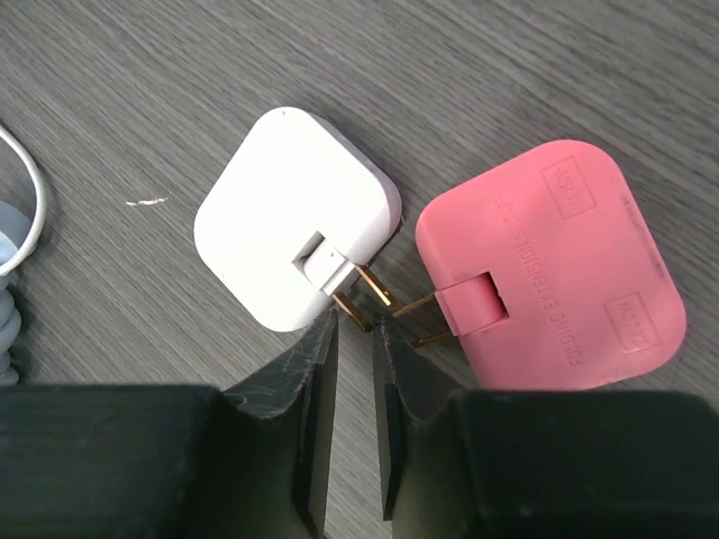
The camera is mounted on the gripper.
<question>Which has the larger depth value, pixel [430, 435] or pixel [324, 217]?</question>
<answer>Pixel [324, 217].</answer>
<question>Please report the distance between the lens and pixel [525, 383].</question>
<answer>11.7 cm.</answer>
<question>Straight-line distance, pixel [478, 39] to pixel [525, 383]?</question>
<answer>9.9 cm.</answer>
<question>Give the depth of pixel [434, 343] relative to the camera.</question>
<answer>14.6 cm.</answer>
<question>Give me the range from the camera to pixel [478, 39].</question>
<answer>12.8 cm.</answer>
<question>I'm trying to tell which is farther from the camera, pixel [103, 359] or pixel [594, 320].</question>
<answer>Pixel [103, 359].</answer>
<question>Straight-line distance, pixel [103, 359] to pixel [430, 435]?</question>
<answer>20.5 cm.</answer>
